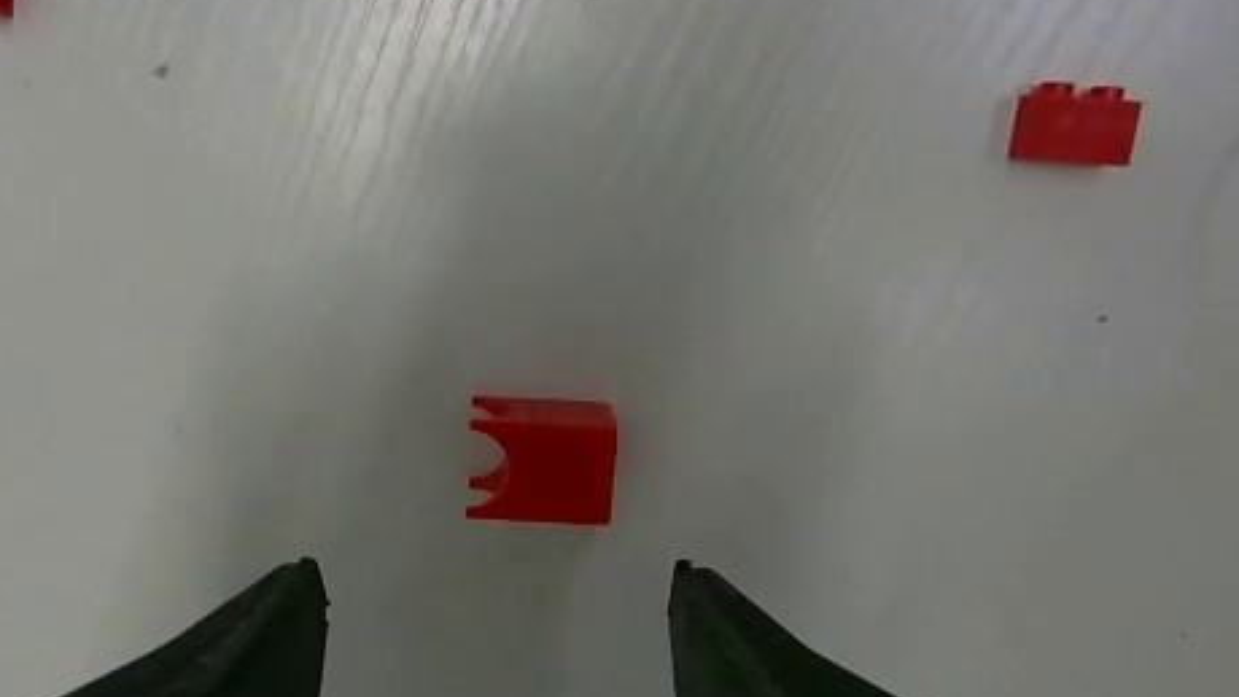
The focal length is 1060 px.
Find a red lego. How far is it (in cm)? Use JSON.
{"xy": [558, 442], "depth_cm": 16.1}
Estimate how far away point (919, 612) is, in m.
0.186
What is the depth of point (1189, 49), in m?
0.160
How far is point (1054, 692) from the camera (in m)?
0.191
